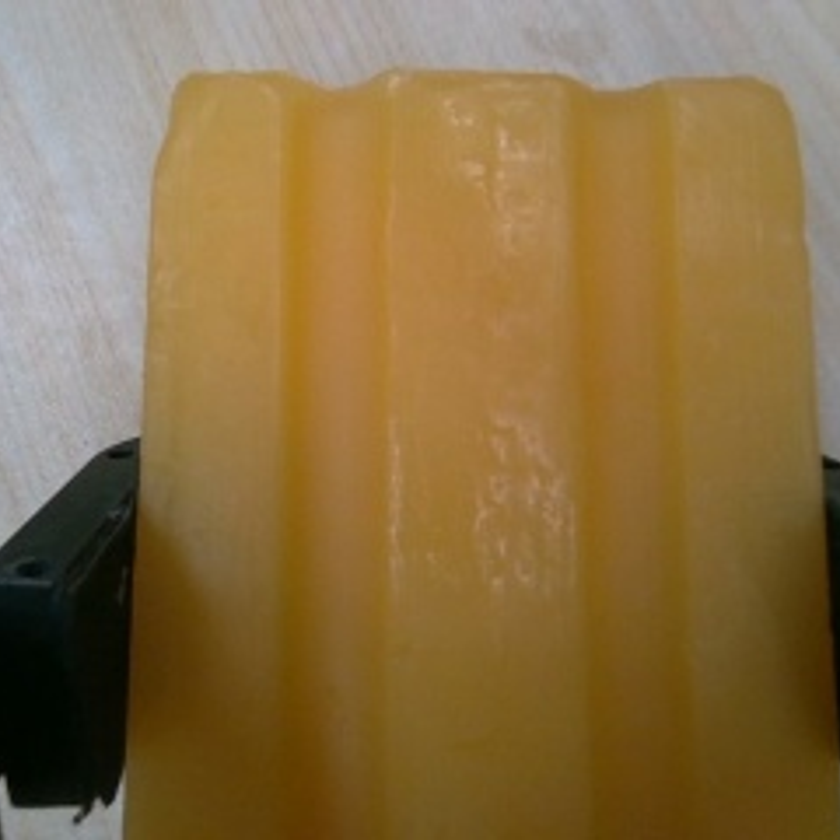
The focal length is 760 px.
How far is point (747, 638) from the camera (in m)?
0.070
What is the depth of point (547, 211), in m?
0.084
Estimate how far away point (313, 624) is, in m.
0.070
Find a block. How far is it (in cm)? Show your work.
Location: (477, 351)
Edge pixels: (145, 456), (817, 456)
Size in pixels = 817 - 145 = 672 px
Real size ~ 6.4 cm
Distance from the camera = focal length * real size / size in pixels = 760 * 6.4 / 672 = 7.2 cm
